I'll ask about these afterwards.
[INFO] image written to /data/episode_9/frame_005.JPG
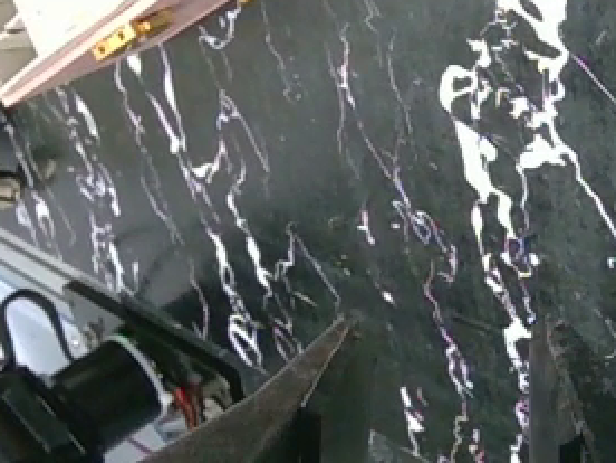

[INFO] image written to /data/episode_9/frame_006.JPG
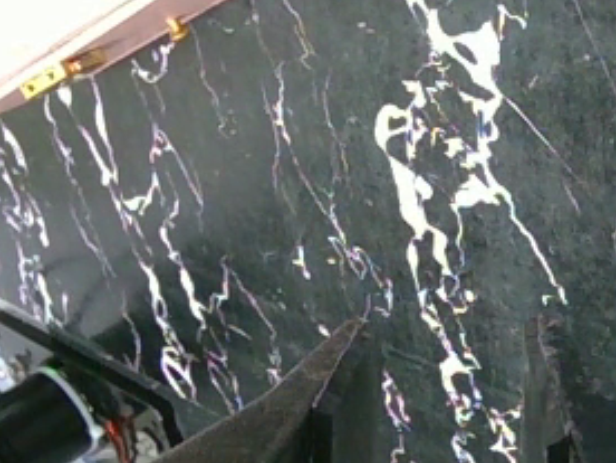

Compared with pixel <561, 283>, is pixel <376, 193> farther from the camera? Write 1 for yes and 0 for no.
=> 1
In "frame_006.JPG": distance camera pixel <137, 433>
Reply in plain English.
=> Pixel <137, 433> lies at roughly 62.9 cm from the camera.
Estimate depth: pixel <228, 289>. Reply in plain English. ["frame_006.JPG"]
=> The range from the camera to pixel <228, 289> is 47.5 cm.
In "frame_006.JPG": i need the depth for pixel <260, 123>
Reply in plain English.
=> Pixel <260, 123> appears at a camera distance of 39.4 cm.
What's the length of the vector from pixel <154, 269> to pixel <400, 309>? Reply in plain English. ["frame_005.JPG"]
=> The distance from pixel <154, 269> to pixel <400, 309> is 22.5 cm.
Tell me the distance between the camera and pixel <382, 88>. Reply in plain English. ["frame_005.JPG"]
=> The range from the camera to pixel <382, 88> is 36.1 cm.
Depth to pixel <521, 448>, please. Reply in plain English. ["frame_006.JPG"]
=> The distance between the camera and pixel <521, 448> comes out to 37.0 cm.
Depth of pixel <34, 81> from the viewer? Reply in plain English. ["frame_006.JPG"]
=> The z-distance from the camera to pixel <34, 81> is 34.3 cm.
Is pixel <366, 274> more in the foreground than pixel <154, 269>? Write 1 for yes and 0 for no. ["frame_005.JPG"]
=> 1
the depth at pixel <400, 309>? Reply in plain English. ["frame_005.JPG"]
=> Pixel <400, 309> has a depth from the camera of 42.5 cm.
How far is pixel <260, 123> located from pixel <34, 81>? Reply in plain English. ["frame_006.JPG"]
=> The estimated distance from pixel <34, 81> to pixel <260, 123> is 8.8 cm.
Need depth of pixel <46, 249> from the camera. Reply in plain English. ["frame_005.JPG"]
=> Measured from the camera, pixel <46, 249> is 74.0 cm away.
